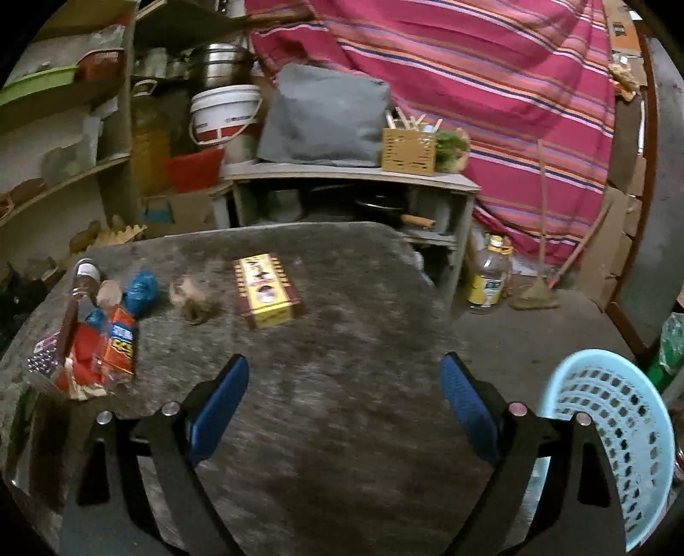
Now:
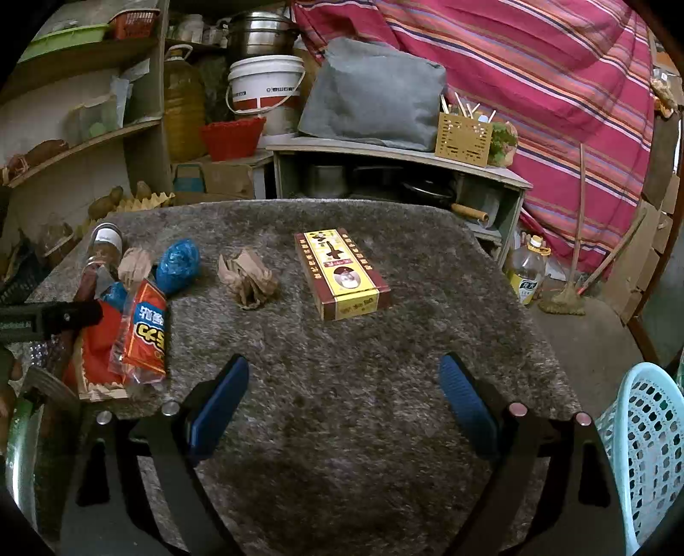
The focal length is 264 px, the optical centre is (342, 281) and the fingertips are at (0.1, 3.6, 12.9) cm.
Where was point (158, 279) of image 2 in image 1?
[127, 304]
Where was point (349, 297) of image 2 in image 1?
[265, 309]
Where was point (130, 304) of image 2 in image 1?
[106, 324]
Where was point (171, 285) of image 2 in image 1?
[136, 308]
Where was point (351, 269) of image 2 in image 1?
[272, 287]
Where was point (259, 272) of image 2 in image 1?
[198, 295]
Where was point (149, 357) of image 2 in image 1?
[121, 362]
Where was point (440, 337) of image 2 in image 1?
[339, 338]
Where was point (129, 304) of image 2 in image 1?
[105, 324]
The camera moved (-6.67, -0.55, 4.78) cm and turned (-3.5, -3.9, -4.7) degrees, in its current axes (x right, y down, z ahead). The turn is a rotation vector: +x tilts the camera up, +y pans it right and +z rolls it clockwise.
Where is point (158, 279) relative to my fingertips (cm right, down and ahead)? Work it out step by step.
In image 1: (127, 304)
Lens distortion: too large to triangulate
Estimated depth ~ 21.0 cm
Right of the camera ~ -17.9 cm
Down from the camera ~ -0.2 cm
From the fingertips = (right, down, depth) - fingertips = (-17.9, -0.2, 21.0) - (0.1, 3.6, 12.9) = (-18.0, -3.8, 8.1) cm
Is that point where the fingertips would close? no
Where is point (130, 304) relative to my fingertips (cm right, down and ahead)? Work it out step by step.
In image 1: (106, 324)
Lens distortion: too large to triangulate
Estimated depth ~ 16.7 cm
Right of the camera ~ -17.8 cm
Down from the camera ~ 2.0 cm
From the fingertips = (right, down, depth) - fingertips = (-17.8, 2.0, 16.7) - (0.1, 3.6, 12.9) = (-17.9, -1.6, 3.8) cm
Is that point where the fingertips would close? no
